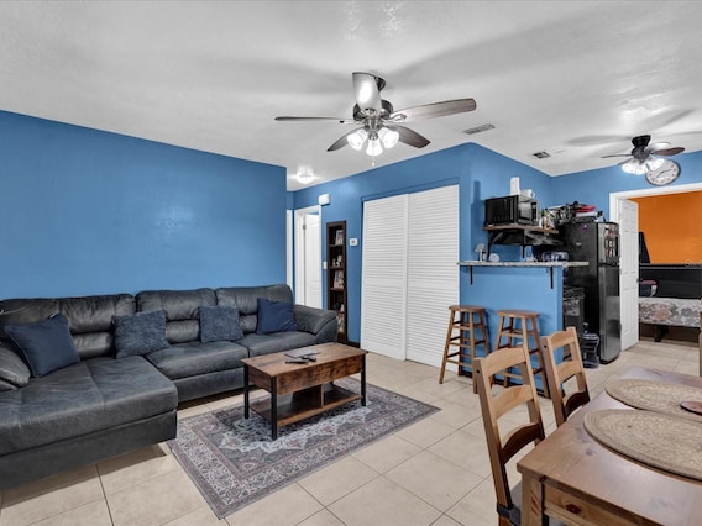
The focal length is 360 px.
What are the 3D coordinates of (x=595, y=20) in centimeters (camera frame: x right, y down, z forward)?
(137, -136, 208)

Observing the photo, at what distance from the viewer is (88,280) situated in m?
3.45

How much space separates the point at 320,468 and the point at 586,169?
5.58 m

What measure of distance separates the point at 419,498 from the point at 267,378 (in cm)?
127

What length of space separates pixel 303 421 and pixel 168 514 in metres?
1.21

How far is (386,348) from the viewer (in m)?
4.97

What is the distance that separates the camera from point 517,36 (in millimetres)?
2193

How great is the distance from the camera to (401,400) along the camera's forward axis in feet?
11.1

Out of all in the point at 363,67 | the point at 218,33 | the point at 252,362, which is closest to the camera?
the point at 218,33

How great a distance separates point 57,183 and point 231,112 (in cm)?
181

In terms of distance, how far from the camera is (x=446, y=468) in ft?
7.62

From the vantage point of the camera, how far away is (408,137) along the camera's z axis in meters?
2.98

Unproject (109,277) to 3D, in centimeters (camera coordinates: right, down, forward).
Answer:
(-248, 15, 358)

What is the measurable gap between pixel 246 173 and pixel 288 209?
208cm

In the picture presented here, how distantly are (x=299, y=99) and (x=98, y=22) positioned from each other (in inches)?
54.4

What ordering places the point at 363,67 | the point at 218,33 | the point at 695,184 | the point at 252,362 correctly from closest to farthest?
1. the point at 218,33
2. the point at 363,67
3. the point at 252,362
4. the point at 695,184

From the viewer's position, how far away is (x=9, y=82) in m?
2.55

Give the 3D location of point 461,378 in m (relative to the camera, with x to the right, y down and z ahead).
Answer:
(1.22, 1.28, 4.05)

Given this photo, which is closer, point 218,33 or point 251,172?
point 218,33

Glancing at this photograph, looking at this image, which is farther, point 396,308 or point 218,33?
point 396,308

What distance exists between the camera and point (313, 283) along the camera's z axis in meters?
6.69

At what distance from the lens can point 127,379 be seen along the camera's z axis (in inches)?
98.4
